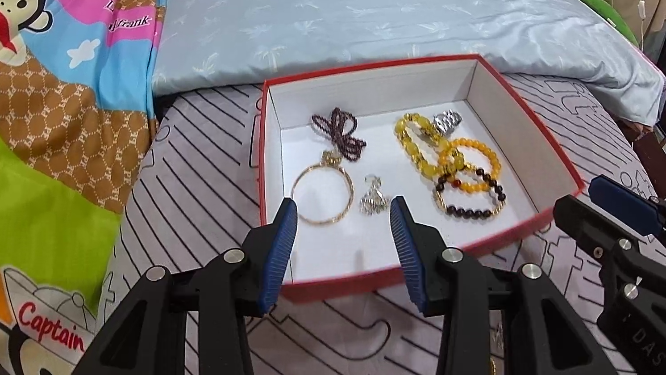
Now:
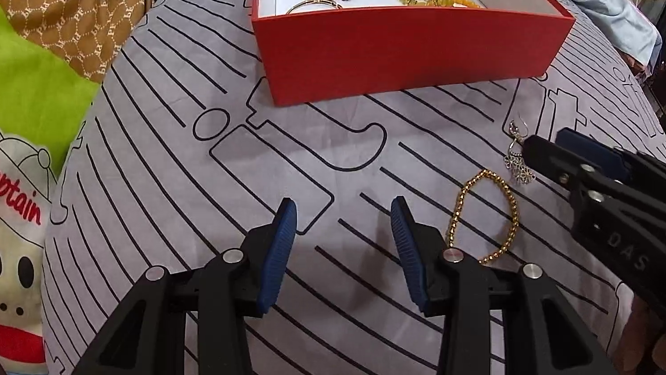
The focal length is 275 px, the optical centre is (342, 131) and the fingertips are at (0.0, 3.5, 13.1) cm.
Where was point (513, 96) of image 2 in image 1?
[516, 252]
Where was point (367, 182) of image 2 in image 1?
[373, 368]
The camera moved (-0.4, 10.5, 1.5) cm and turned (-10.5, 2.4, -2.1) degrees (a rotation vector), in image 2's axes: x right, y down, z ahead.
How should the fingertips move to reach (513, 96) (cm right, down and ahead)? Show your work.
Match in image 1: (516, 252)
Lens distortion: too large to triangulate
Estimated depth: about 17.9 cm
Right of the camera: about 13.0 cm
Down from the camera: about -2.7 cm
From the fingertips = (right, down, depth) - fingertips = (13.0, -2.7, 17.9) - (0.0, 3.5, 13.1) = (13.0, -6.2, 4.8) cm
Between the fingers? no
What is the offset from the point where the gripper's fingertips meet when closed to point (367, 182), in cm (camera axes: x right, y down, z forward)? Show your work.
Match in image 1: (373, 368)
Lens distortion: too large to triangulate
Estimated depth: about 14.4 cm
Right of the camera = (x - centre x) * depth / focal length = (367 - 342) * 14.4 / 275 = 1.3 cm
Down from the camera = (y - centre y) * depth / focal length = (182 - 131) * 14.4 / 275 = 2.7 cm
From the fingertips = (right, down, depth) - fingertips = (1.3, 2.7, 14.4) - (0.0, 3.5, 13.1) = (1.3, -0.8, 1.3) cm
Between the fingers? maybe
